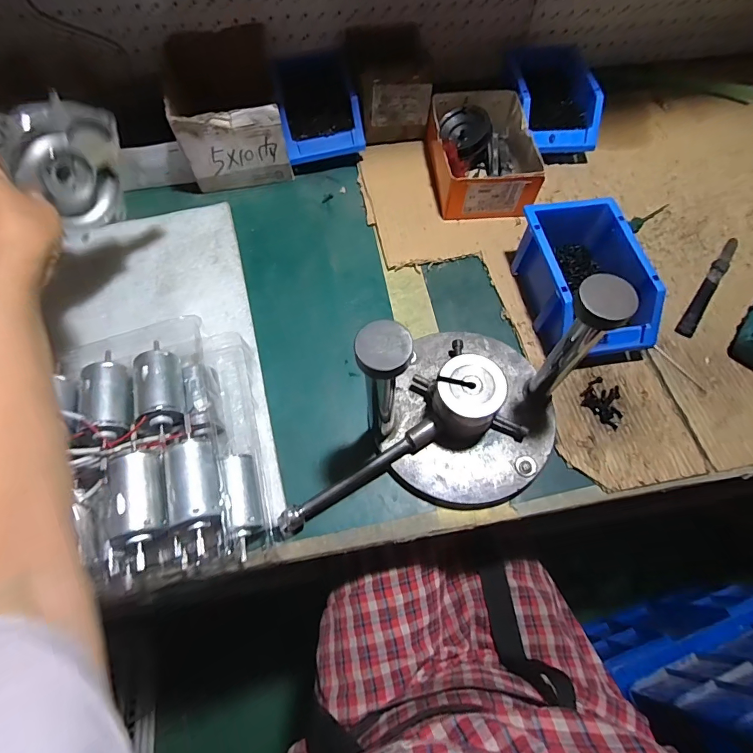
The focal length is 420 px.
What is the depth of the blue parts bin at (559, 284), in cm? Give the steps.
Edges: (589, 199), (590, 358)
True size across the line of sight ≈ 18.6 cm
Size in pixels = √((590 − 589)² + (358 − 199)²) = 159 px
Distance = focal length × true size ÷ size in pixels = 420 × 18.6 ÷ 159 = 49.1 cm
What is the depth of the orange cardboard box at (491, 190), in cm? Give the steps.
Edges: (484, 91), (484, 219)
True size across the line of sight ≈ 18.1 cm
Size in pixels = 219 − 91 = 128 px
Distance = focal length × true size ÷ size in pixels = 420 × 18.1 ÷ 128 = 59.4 cm
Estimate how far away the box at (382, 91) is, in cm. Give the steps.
Edges: (387, 25), (387, 143)
True size across the line of sight ≈ 18.0 cm
Size in pixels = 143 − 25 = 118 px
Distance = focal length × true size ÷ size in pixels = 420 × 18.0 ÷ 118 = 64.1 cm
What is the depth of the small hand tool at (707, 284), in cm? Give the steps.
Edges: (737, 239), (681, 336)
True size across the line of sight ≈ 14.3 cm
Size in pixels = √((737 − 681)² + (336 − 239)²) = 112 px
Distance = focal length × true size ÷ size in pixels = 420 × 14.3 ÷ 112 = 53.6 cm
